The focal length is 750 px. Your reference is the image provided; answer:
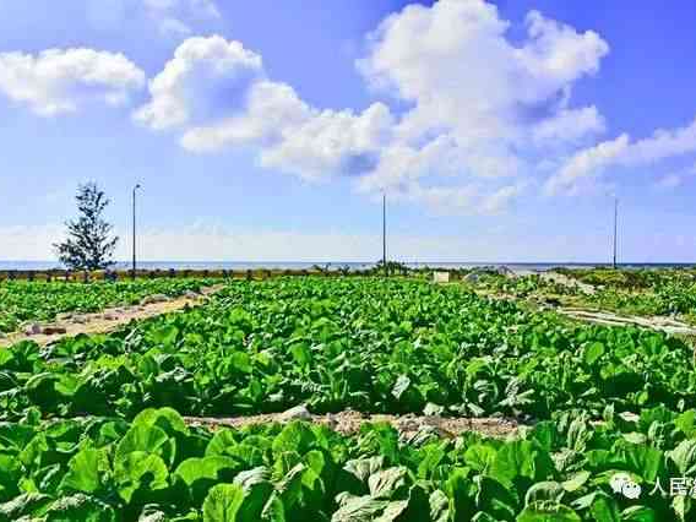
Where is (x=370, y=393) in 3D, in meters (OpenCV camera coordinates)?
(0.19, 1.13, 6.33)

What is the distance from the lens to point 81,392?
614 centimetres

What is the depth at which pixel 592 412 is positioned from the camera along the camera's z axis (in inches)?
211

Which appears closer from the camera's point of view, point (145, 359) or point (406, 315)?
point (145, 359)

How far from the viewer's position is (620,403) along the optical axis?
6221mm

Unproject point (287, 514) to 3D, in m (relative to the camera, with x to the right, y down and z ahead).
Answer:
(-0.20, 0.84, 2.48)

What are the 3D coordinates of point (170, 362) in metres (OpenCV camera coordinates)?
(-1.70, 0.97, 7.20)

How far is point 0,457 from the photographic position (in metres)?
2.93

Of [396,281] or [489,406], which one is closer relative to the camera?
[489,406]

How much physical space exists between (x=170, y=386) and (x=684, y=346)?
626 cm

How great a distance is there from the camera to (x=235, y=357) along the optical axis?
6.85m

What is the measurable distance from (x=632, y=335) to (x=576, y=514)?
725cm

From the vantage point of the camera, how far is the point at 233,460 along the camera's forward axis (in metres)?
2.83

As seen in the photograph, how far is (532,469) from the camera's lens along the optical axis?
2.72m

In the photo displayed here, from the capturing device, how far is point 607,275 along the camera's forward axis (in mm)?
37136

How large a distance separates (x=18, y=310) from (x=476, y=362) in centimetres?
1567

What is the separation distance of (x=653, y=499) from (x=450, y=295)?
18051 mm

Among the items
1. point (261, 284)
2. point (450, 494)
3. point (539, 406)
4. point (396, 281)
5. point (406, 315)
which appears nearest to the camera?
point (450, 494)

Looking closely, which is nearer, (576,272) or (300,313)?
(300,313)

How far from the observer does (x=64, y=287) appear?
3252 cm

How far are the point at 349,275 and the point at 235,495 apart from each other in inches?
1866

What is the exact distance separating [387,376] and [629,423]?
263 centimetres

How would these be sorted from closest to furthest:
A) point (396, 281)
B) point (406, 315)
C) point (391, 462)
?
point (391, 462), point (406, 315), point (396, 281)
